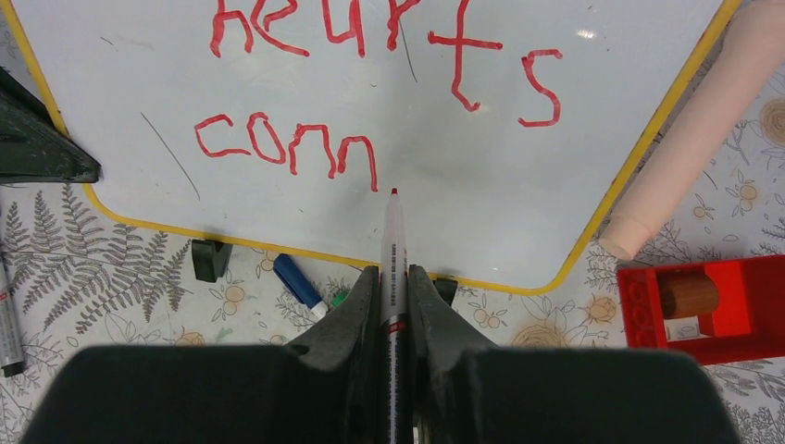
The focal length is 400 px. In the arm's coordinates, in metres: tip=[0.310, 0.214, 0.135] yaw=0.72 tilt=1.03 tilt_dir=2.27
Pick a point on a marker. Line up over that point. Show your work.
Marker: pixel (392, 240)
Going straight down, the gripper lands at: (394, 275)
Error right in the picture ≈ -0.001 m
Error up in the picture ≈ 0.011 m
Picture right, in the arm's axes = (cos(yaw), sin(yaw)) = (cos(0.72), sin(0.72)) = (0.752, 0.659)
Picture up, in the arm's axes = (-sin(yaw), cos(yaw)) = (-0.659, 0.752)
Move = error right × picture right + error up × picture up = -0.001 × (0.752, 0.659) + 0.011 × (-0.659, 0.752) = (-0.008, 0.008) m
Goal = tip + move = (0.310, 0.214) + (-0.008, 0.008) = (0.302, 0.222) m
Length of the move = √((-0.008)² + 0.008²) = 0.011 m
Lined up already (within 0.02 m)? 0.011 < 0.02, so yes
